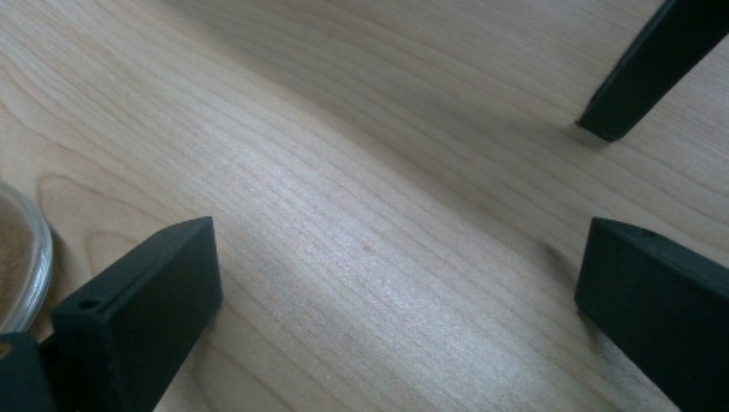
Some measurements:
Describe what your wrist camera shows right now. I'm looking down at a pale surface with a wood-grain pattern, with soft shadows and a bright sheen across it. Dark gripper fingers reach in from the lower left and the right, and another dark, straight-edged piece comes in at the upper right. At the left edge, part of a round, clear-rimmed object with something brownish inside is visible.
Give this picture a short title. Dark gripper over pale wood grain
distance from camera to the point at x=645, y=66? 9.2 centimeters
For this image, is the spot at pixel x=367, y=160 less than 7 centimeters away from the camera? Yes or no? no
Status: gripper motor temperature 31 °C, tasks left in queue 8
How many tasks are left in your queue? There are 8 tasks left in my queue.
Which is nearer to the camera, would you say: the spot at pixel x=181, y=33 or the spot at pixel x=114, y=217? the spot at pixel x=114, y=217
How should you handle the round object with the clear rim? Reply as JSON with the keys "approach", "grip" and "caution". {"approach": "move left first so the whole object is in view", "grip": "close gently on opposite sides of the rim", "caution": "keep it level, as it may be an open container with loose contents"}
